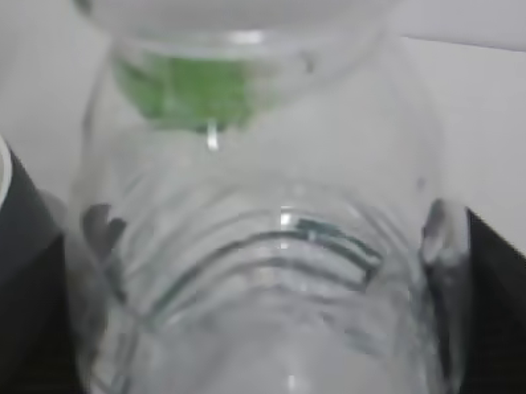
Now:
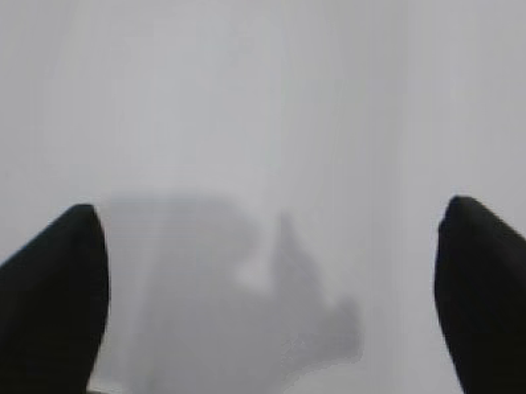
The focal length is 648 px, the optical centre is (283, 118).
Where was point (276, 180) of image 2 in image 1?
out of view
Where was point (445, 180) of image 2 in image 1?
out of view
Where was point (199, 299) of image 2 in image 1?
out of view
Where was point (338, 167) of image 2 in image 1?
out of view
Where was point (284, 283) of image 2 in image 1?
out of view
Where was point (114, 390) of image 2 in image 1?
out of view
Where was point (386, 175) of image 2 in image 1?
out of view
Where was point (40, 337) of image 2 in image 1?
on the gripper
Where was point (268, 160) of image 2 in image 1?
out of view
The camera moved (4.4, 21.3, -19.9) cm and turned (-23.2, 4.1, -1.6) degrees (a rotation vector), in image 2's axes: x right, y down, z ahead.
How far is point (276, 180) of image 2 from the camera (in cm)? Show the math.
Match in image 1: out of view, so can't triangulate
Depth ≈ 34.4 cm
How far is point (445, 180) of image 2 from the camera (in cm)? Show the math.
Match in image 1: out of view, so can't triangulate
Depth ≈ 35.4 cm
